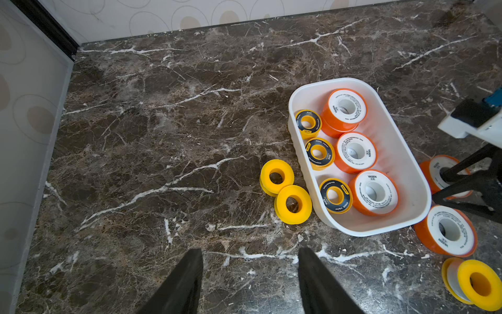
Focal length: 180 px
<question>Distance from the jaw tips to the white storage box at column 393, row 128 along the approach axis?</question>
<answer>21.5 cm</answer>
<question>Quick one: is the white storage box at column 393, row 128 leftward of the tool tip?</question>
<answer>No</answer>
<question>The orange-rimmed spool at column 434, row 165 sideways from the fingers: how far?</question>
<answer>Right 32.7 cm</answer>
<question>find the forward offset of the orange-rimmed spool at column 434, row 165 from the fingertips along the gripper's pointing direction</question>
<answer>20.7 cm</answer>
